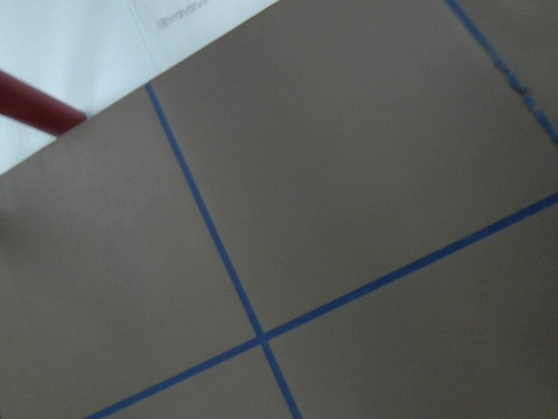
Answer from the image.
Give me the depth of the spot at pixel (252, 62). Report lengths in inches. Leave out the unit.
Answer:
19.9
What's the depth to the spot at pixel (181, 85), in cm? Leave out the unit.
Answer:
52.3
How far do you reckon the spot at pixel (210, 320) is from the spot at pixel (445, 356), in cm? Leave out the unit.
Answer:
26.3
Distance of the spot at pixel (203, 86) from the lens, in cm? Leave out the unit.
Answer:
51.6
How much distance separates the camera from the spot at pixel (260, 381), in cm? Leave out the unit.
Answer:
45.0
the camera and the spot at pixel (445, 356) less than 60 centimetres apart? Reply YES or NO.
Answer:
YES.
